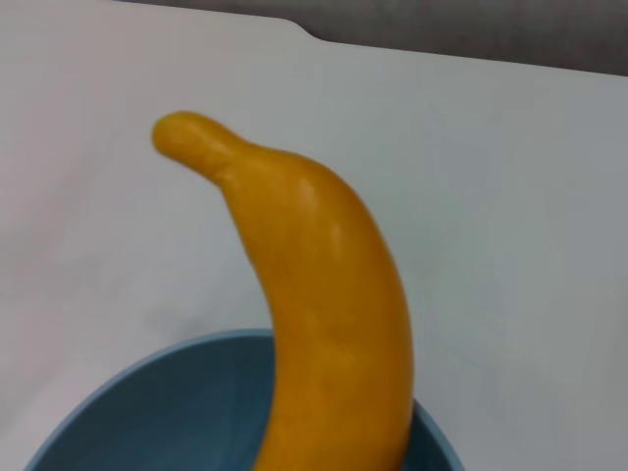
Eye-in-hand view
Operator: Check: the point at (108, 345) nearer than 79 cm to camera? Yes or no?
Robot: yes
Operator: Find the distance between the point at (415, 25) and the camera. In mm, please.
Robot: 510
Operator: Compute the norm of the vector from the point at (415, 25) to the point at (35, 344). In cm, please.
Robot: 38.3
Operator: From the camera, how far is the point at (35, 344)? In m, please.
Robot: 0.369
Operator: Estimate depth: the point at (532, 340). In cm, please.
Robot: 30.7
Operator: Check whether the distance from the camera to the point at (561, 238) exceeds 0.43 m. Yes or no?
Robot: no
